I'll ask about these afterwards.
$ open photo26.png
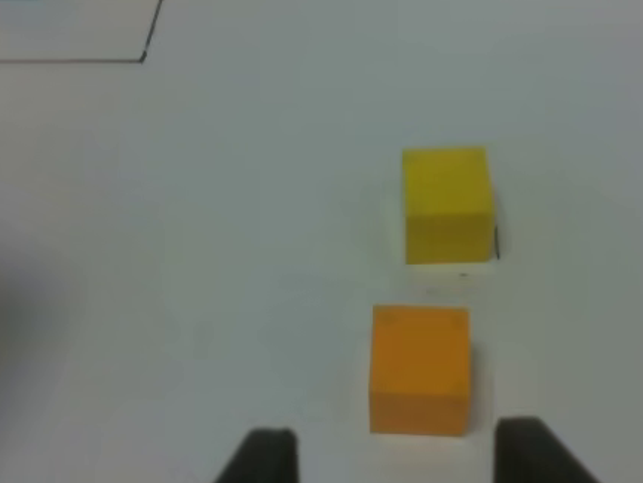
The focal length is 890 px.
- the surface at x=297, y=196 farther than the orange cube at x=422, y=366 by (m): 0.103
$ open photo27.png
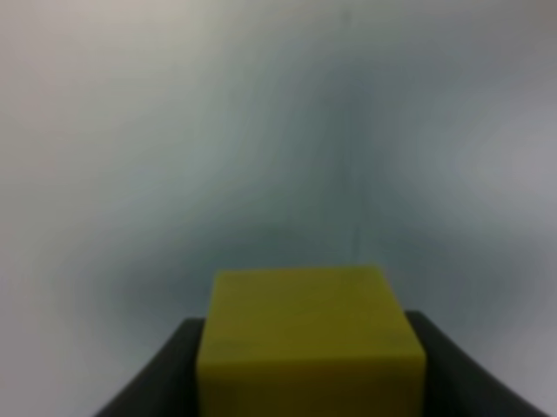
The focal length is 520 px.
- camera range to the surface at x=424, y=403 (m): 0.097
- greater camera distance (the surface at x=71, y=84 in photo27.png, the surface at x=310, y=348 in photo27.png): surface at x=71, y=84 in photo27.png
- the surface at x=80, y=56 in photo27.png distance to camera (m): 0.164
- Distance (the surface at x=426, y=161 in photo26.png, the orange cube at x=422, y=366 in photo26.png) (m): 0.110
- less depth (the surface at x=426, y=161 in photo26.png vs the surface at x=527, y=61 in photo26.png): surface at x=426, y=161 in photo26.png
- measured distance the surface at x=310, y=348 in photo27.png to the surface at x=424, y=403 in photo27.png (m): 0.023
